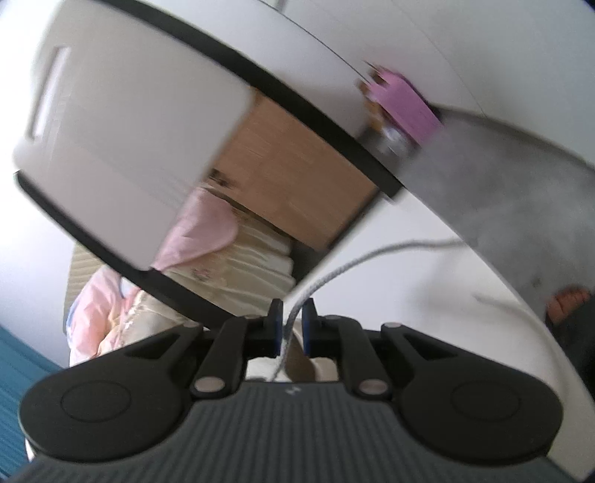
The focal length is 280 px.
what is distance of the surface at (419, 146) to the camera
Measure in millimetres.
I'd estimate 938 millimetres.
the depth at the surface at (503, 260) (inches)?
About 19.3 inches.
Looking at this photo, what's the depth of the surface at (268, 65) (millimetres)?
It's about 1095 millimetres away.
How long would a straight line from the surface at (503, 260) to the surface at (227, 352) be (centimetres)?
I get 65.0 centimetres.
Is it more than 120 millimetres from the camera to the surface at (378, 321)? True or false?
True
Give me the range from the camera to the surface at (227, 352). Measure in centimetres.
The surface at (227, 352) sits about 7.0 centimetres away.
